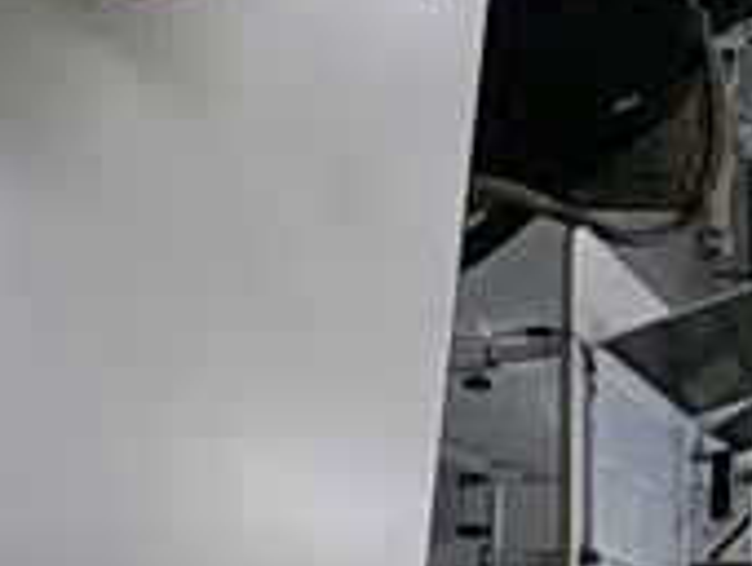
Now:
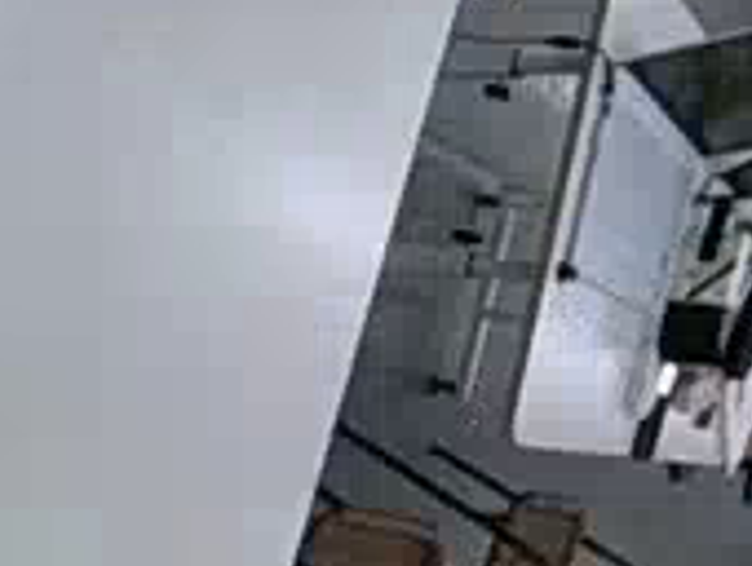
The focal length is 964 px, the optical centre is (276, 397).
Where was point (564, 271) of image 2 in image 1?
[586, 557]
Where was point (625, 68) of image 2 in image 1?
[602, 348]
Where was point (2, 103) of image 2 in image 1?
out of view
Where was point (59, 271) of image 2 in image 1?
out of view
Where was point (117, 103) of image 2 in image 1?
[124, 499]
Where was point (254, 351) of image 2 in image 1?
out of view
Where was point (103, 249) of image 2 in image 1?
out of view
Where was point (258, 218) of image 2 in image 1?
out of view
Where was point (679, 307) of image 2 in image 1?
out of view
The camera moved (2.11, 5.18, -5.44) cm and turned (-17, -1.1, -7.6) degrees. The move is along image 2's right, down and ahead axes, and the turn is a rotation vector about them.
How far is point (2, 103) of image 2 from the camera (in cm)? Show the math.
Same point in image 1: out of view, so can't triangulate
Estimated depth: about 38.3 cm
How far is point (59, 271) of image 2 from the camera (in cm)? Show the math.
Same point in image 1: out of view, so can't triangulate
Estimated depth: about 42.8 cm
